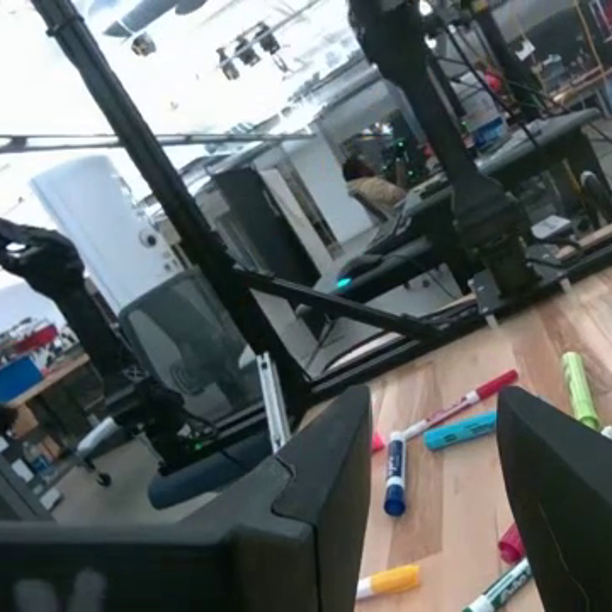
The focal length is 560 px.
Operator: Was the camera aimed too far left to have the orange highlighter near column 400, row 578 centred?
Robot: Yes.
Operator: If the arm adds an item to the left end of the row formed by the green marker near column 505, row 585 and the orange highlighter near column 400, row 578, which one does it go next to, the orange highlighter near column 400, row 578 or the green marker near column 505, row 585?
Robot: The orange highlighter.
